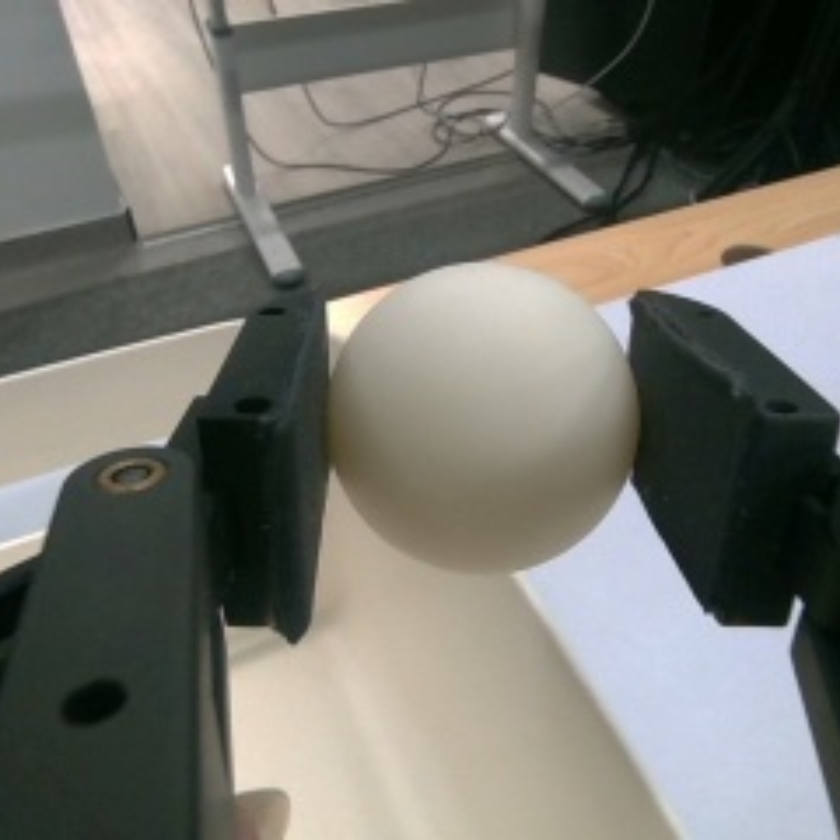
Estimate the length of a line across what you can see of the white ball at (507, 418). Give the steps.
Physical size ≈ 4.4 cm
Opposite edges: (334, 418), (638, 418)
Size in pixels = 638 − 334 = 304 px
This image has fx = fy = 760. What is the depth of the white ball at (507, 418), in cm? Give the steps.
Distance = focal length × physical size / size in pixels = 760 × 4.4 / 304 = 11.0 cm
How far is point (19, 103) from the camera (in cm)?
146.9
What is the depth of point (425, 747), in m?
0.267
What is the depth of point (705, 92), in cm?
179.9
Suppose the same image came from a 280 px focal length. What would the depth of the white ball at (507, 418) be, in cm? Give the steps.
Distance = focal length × physical size / size in pixels = 280 × 4.4 / 304 = 4.1 cm
